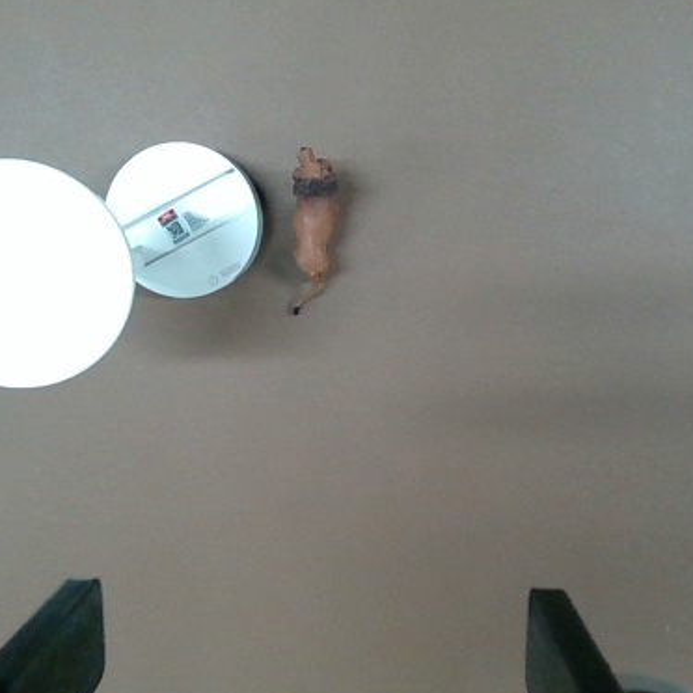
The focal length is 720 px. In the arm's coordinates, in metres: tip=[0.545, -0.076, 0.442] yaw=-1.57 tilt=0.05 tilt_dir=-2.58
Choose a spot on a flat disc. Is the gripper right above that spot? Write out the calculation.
Flat disc: pixel (12, 274)
Where the gripper would land: (337, 363)
Gap right in the image ≈ -0.164 m
Gap up in the image ≈ 0.081 m
Image right, in the arm's axes = (cos(yaw), sin(yaw)) = (cos(-1.57), sin(-1.57)) = (0.001, -1.000)
Image up, in the arm's axes = (-sin(yaw), cos(yaw)) = (1.000, 0.001)
Move = gap right × image right + gap up × image up = -0.164 × (0.001, -1.000) + 0.081 × (1.000, 0.001) = (0.081, 0.164) m
Goal = tip + move = (0.545, -0.076) + (0.081, 0.164) = (0.626, 0.088) m
Distance to move = √(0.081² + 0.164²) = 0.183 m
Lined up (within 0.02 m)? 0.183 ≥ 0.02, so no
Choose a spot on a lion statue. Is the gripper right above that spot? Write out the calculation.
Lion statue: pixel (313, 228)
Where the gripper would land: (337, 363)
Gap right in the image ≈ -0.014 m
Gap up in the image ≈ 0.109 m
Image right, in the arm's axes = (cos(yaw), sin(yaw)) = (cos(-1.57), sin(-1.57)) = (0.001, -1.000)
Image up, in the arm's axes = (-sin(yaw), cos(yaw)) = (1.000, 0.001)
Move = gap right × image right + gap up × image up = -0.014 × (0.001, -1.000) + 0.109 × (1.000, 0.001) = (0.109, 0.014) m
Goal = tip + move = (0.545, -0.076) + (0.109, 0.014) = (0.654, -0.062) m
Distance to move = √(0.109² + 0.014²) = 0.110 m
Lined up (within 0.02 m)? 0.110 ≥ 0.02, so no
